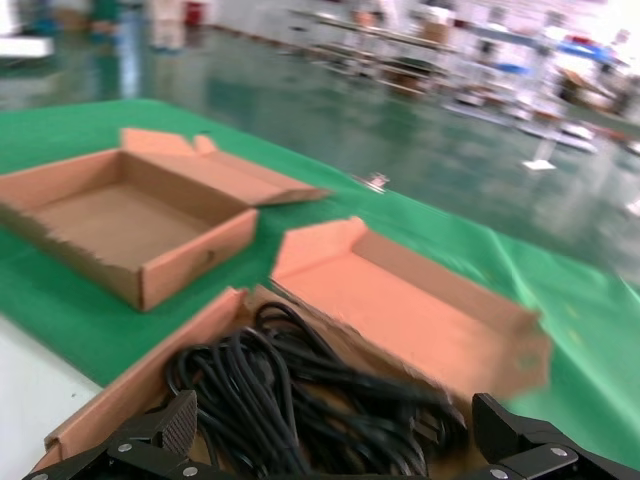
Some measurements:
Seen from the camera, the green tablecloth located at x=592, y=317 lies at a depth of 49.4 centimeters.
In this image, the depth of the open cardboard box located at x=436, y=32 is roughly 413.1 centimeters.
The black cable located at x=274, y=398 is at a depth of 26.7 centimeters.
